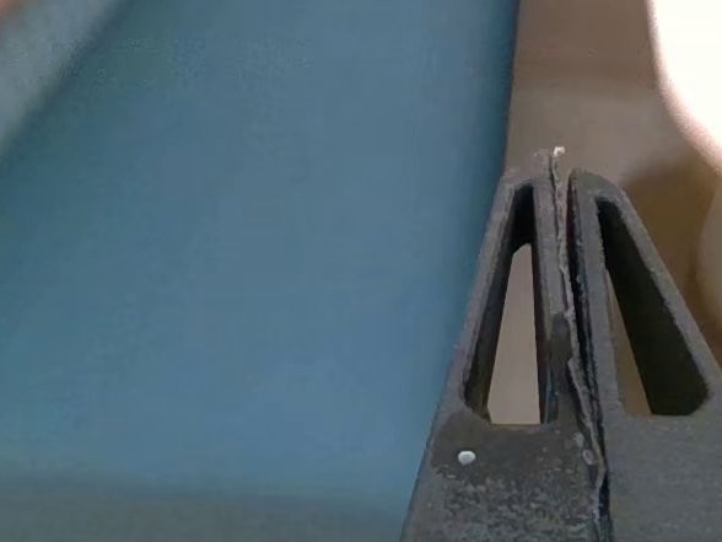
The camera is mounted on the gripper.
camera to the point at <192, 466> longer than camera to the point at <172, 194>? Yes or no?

no

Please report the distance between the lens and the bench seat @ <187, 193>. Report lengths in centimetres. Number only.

78.9

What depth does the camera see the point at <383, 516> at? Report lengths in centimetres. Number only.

59.2

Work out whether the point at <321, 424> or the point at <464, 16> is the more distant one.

point at <464, 16>

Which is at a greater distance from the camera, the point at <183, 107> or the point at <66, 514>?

point at <183, 107>

